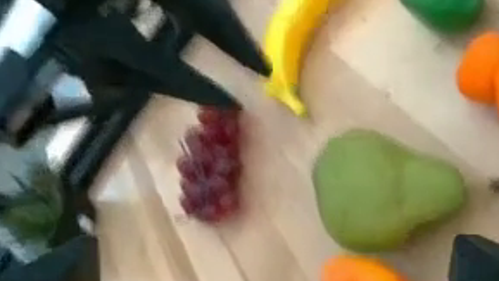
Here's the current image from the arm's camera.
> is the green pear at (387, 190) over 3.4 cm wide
yes
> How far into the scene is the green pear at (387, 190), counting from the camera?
35.1 cm
